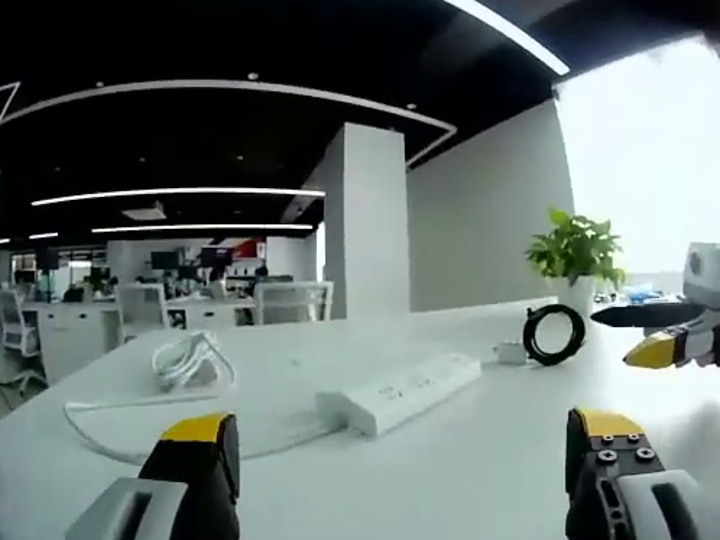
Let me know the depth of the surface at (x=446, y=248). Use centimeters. Roughly 339.1cm.
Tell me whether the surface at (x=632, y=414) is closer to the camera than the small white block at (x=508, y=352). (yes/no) Yes.
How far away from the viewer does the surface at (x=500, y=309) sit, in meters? Roughly 1.092m.
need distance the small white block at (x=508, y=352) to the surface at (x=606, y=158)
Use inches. Roughly 90.0in.
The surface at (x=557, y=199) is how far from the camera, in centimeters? Roughly 209.8cm.
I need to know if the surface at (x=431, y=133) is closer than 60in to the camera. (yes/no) No.
